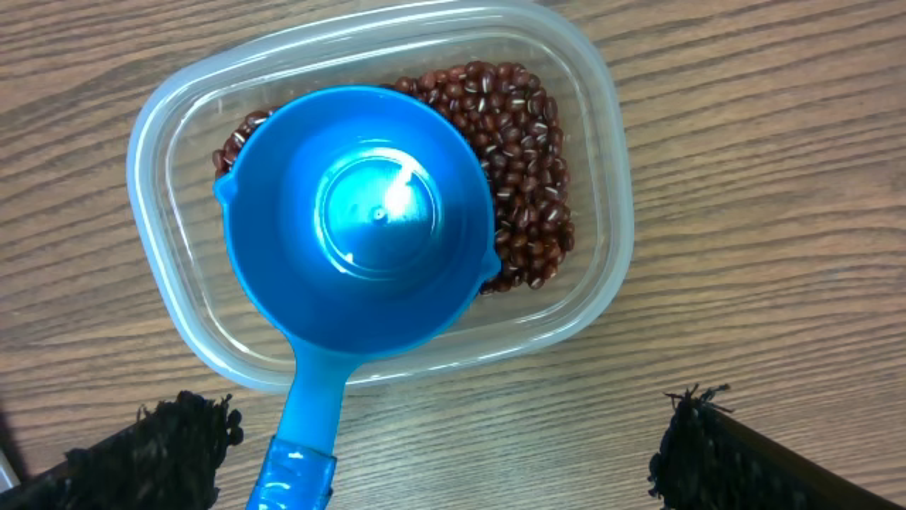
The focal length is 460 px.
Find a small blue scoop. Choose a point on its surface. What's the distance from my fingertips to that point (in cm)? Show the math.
Where the fingertips would meet: pixel (448, 421), depth ~ 9.5 cm
Small blue scoop: pixel (354, 196), depth ~ 18.1 cm
Forward = object depth - fingertip depth = 18.1 - 9.5 = 8.6 cm
Right of the fingertips ~ -3.7 cm
Down from the fingertips ~ -5.7 cm
Total distance = sqrt(forward**2 + right**2 + down**2) = sqrt(8.6**2 + (-3.7)**2 + (-5.7)**2) = 11.0 cm
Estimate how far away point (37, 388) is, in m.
0.238
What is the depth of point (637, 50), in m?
0.206
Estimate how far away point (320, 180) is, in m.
0.179
